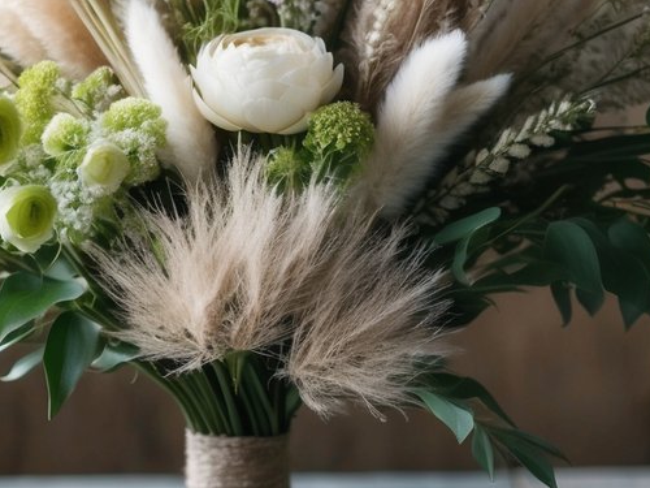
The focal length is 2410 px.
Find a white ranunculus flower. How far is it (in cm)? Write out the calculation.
Position in the image: (264, 78)
Opposite edges: (194, 87), (343, 73)
Apparent span = √((343 − 194)² + (87 − 73)²) = 150 px
Physical span ≈ 6.2 cm
Depth = focal length × physical span ÷ apparent span = 2410 × 6.2 ÷ 150 = 99.6 cm
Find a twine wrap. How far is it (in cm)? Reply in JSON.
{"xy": [237, 486], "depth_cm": 111.2}
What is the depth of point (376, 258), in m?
1.013
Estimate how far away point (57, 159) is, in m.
1.019
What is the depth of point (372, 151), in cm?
101.8
